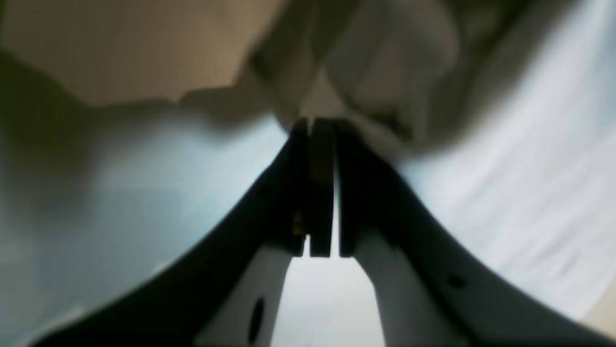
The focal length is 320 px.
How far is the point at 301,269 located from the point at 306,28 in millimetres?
116

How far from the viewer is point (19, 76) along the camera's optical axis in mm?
94

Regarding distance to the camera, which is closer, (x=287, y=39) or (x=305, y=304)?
(x=287, y=39)

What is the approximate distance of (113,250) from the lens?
0.409 feet

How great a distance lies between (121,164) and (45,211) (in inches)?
1.09

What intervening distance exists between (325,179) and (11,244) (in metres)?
0.11

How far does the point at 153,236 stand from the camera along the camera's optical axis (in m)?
0.13

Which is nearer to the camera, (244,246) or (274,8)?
(244,246)

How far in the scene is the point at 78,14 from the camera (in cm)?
9.4

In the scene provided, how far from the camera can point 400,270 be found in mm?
66

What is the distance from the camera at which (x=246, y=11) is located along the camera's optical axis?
11.1cm

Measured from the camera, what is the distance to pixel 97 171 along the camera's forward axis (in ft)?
0.37

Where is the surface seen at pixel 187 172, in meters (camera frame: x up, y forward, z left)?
(0.000, 0.125, 0.046)

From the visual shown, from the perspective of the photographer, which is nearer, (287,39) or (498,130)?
(287,39)

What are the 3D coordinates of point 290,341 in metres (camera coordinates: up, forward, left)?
(-0.097, 0.186, 0.010)

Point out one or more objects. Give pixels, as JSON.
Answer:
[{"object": "shirt", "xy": [537, 180]}]

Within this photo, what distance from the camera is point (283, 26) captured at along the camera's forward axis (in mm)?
119
